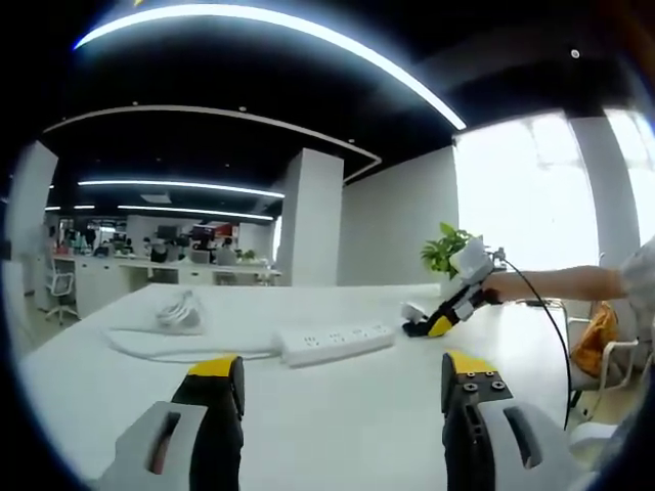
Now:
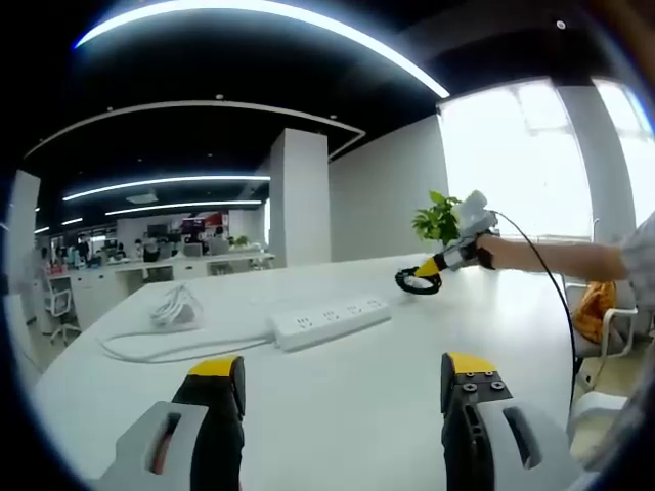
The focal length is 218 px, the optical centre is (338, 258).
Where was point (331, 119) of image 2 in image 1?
[348, 142]
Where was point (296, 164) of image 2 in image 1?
[311, 184]
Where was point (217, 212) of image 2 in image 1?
[228, 223]
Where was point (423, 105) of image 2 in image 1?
[439, 136]
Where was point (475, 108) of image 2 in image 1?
[490, 141]
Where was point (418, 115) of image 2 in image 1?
[433, 145]
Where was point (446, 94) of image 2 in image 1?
[463, 125]
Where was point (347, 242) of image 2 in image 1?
[355, 268]
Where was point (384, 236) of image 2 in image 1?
[391, 264]
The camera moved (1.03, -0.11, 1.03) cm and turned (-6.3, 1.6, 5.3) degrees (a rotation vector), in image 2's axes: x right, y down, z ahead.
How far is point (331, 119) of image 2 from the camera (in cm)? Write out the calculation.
In image 1: (348, 142)
Lens distortion: too large to triangulate
Depth: about 267.2 cm
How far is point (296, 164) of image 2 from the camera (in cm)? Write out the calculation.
In image 1: (311, 184)
Lens distortion: too large to triangulate
Depth: about 277.2 cm
